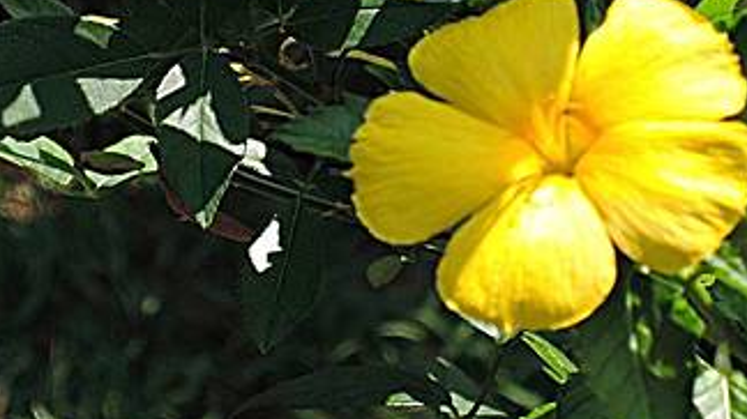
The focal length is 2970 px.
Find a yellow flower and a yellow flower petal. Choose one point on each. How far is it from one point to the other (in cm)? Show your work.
Yellow flower: at (559, 155), depth ~ 42.1 cm
Yellow flower petal: at (429, 166), depth ~ 41.7 cm
Offset in the image plane ~ 1.8 cm
Depth offset = 42.1 - 41.7 = 0.4 cm
Total distance = sqrt(offset in the image plane**2 + depth offset**2) = sqrt(1.8**2 + 0.4**2) = 1.8 cm
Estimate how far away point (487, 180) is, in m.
0.42
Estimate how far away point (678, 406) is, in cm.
41.3
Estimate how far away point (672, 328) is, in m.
0.42
